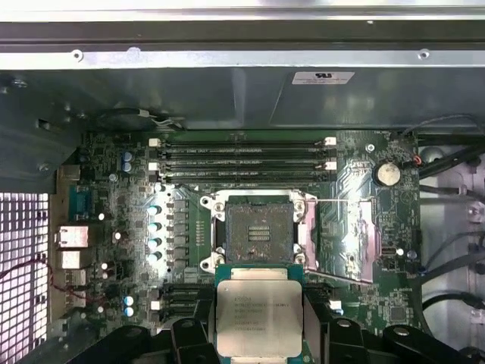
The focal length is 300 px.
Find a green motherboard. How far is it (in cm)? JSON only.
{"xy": [121, 220], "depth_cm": 26.6}
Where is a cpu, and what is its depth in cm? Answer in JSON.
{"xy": [259, 307], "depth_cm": 15.2}
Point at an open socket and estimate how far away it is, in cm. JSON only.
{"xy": [258, 231], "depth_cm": 26.2}
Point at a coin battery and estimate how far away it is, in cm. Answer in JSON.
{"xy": [387, 174], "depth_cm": 26.1}
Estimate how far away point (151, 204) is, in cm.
26.7
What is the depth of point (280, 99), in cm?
19.3
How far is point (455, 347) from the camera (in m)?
0.273
